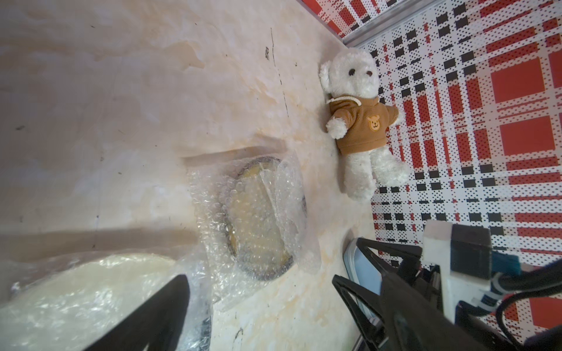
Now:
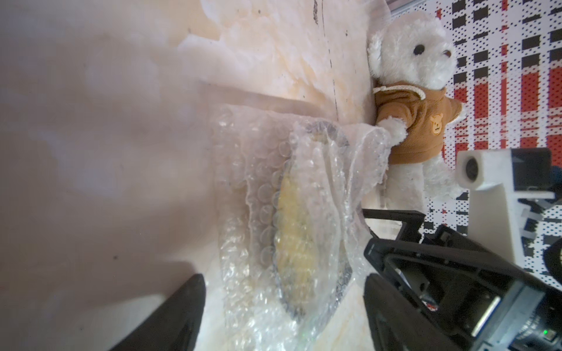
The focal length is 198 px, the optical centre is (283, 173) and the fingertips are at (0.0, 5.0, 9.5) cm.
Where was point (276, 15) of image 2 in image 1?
[237, 56]
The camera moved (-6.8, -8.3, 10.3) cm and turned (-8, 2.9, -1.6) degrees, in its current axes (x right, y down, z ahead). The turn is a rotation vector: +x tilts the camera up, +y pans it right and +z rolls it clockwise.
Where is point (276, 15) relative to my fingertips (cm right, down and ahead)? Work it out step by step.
Same point in image 1: (237, 56)
Lens distortion: small
Without the rotation = (237, 56) rotated by (8, -2.9, 1.6) degrees = (225, 11)
Shift in x = 225 - 276 = -51 px
Pixels from centre = 225 - 283 = -58 px
Depth = (focal length · move right - pixels from centre · move ahead) / shift = (198 · (-6.8) - (-58) · 10.3) / (-51) = (-1346.4 - (-597.4)) / (-51) = -749 / (-51) = 14.7 cm
Right of the camera ≈ -0.5 cm
Down from the camera ≈ -11.0 cm
Offset = (right, down, depth) - fingertips = (-0.5, -11.0, 14.7) - (0.0, 5.0, 9.5) = (-0.5, -16.0, 5.2) cm
Between the fingers? no
